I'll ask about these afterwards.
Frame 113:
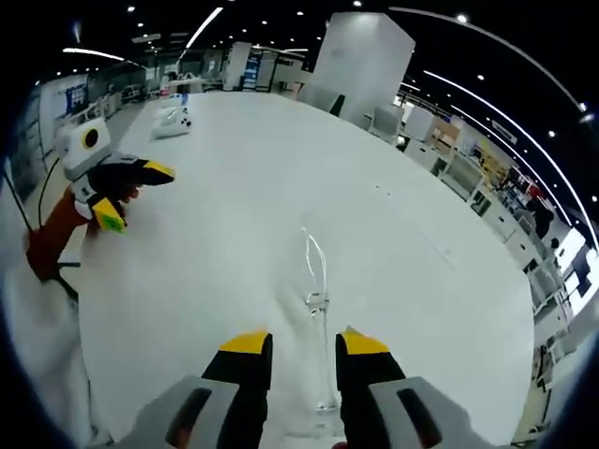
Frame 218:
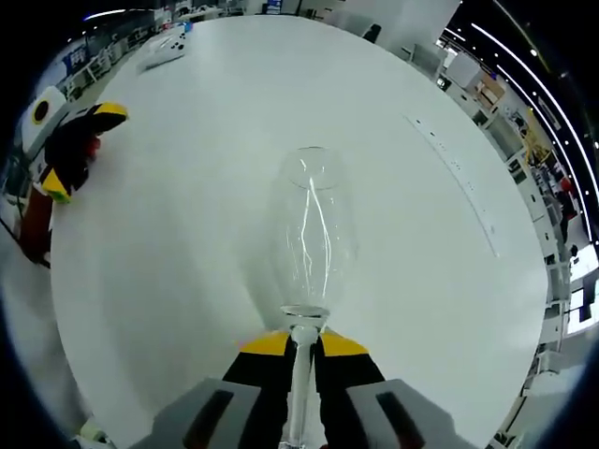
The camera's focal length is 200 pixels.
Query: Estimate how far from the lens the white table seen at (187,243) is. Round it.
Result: About 13 cm from the camera.
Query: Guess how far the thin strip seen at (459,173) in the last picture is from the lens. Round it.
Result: It's roughly 23 cm from the lens.
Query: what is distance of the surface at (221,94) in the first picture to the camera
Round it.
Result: Looks like 105 cm.
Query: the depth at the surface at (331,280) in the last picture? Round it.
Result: The depth is 13 cm.
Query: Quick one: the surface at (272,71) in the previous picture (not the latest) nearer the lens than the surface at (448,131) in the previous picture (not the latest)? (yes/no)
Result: no
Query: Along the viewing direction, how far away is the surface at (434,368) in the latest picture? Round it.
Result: It's roughly 13 cm from the lens.
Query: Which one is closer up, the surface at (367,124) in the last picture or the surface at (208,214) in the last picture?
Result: Closer: the surface at (208,214) in the last picture
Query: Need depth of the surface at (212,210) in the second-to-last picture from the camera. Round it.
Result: It's about 25 cm away.
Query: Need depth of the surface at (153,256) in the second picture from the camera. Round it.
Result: The surface at (153,256) in the second picture sits about 12 cm away.
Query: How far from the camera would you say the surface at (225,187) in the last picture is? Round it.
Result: 15 cm.
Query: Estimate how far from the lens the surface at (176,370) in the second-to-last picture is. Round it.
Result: Approximately 11 cm.
